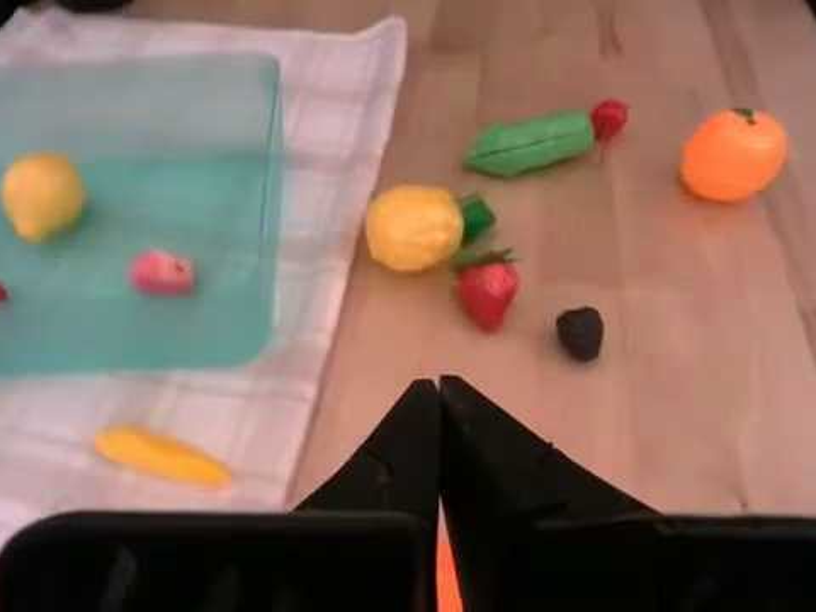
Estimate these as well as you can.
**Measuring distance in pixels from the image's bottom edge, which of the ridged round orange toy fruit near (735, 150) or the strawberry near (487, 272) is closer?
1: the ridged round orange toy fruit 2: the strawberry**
2

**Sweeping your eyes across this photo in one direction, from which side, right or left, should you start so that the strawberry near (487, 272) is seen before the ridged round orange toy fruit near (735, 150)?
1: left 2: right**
1

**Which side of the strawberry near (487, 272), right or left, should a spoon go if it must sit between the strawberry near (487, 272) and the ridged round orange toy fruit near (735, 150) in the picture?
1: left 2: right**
2

